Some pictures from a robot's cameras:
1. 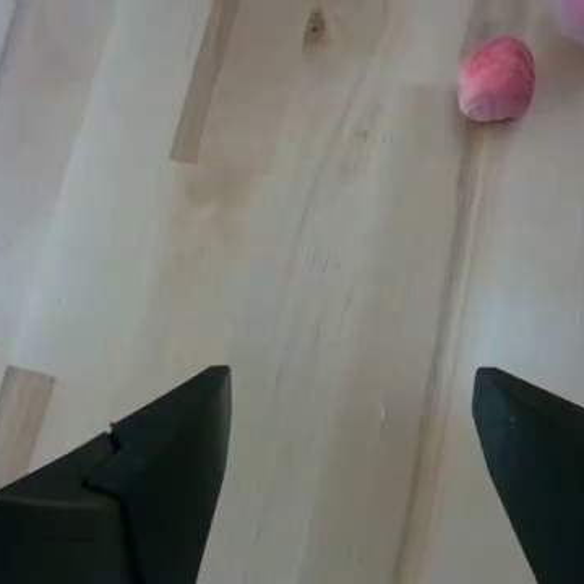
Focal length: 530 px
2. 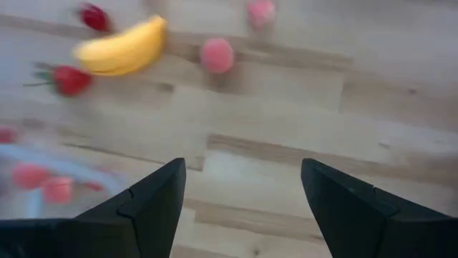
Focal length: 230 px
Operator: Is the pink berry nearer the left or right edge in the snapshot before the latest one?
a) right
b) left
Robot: a
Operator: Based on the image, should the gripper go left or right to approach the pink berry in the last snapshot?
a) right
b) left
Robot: b
